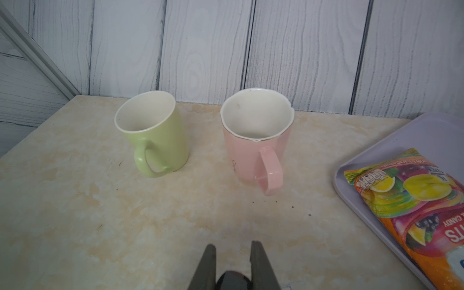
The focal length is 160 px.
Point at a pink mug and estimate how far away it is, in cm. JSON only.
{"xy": [258, 112], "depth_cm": 21.8}
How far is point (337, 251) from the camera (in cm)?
19.2
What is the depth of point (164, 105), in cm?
24.1
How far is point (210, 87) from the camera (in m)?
0.367
